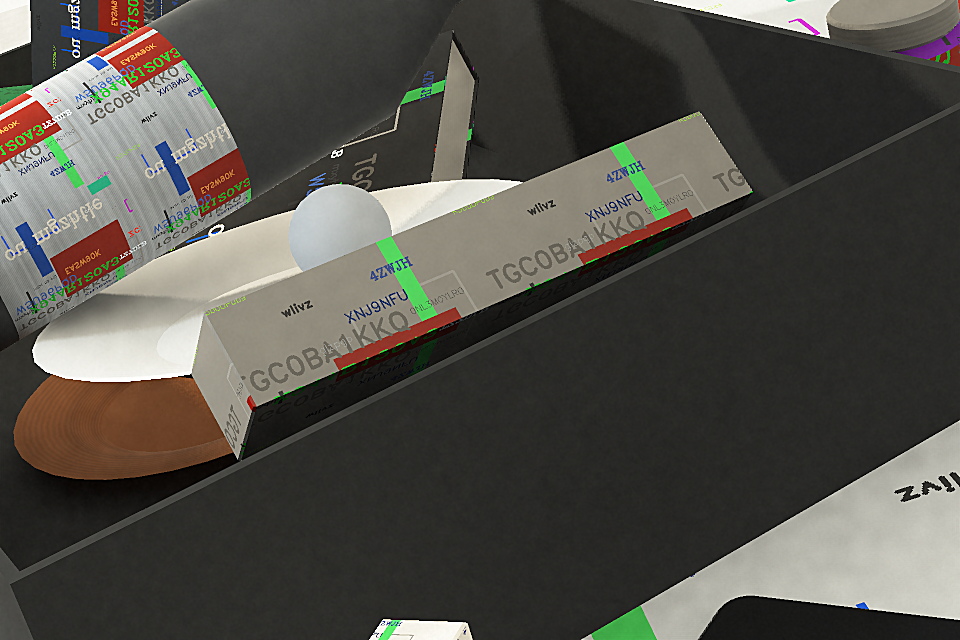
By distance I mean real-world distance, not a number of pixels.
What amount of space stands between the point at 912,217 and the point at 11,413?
1.559ft

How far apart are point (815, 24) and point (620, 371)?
0.586 m

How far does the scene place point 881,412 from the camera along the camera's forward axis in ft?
2.370

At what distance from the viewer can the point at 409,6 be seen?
848 mm

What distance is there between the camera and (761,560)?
69.4 centimetres

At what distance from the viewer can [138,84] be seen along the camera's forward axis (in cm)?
80.3

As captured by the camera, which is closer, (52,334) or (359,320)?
(359,320)

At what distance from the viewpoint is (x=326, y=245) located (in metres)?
0.788

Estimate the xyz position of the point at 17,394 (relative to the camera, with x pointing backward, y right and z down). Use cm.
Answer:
(-98.4, -23.4, 3.8)

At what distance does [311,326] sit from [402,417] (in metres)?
0.047

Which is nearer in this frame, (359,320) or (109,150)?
(359,320)

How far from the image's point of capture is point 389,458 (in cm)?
62.0

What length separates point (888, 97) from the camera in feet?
2.550

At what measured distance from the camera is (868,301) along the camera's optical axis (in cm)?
70.5

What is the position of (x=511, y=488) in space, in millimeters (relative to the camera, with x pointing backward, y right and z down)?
(-647, 10, 56)

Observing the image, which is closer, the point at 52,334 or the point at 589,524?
the point at 589,524

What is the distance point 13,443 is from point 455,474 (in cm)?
36.9

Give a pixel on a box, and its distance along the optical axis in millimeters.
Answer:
(454, 281), 659 millimeters
